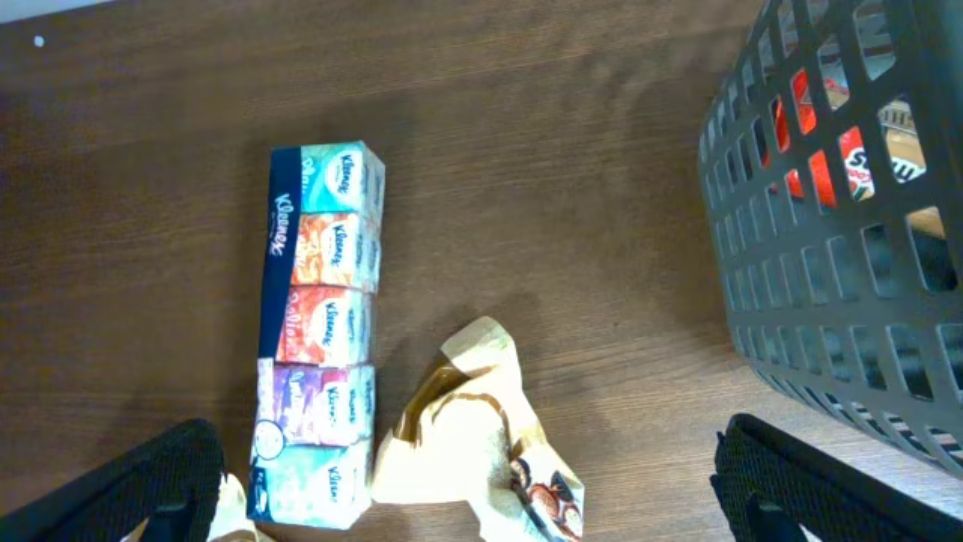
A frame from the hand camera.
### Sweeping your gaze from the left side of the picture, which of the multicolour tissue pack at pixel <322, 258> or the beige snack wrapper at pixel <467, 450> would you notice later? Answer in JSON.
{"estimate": "the beige snack wrapper"}

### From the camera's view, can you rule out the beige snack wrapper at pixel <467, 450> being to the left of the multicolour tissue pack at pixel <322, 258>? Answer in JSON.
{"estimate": "yes"}

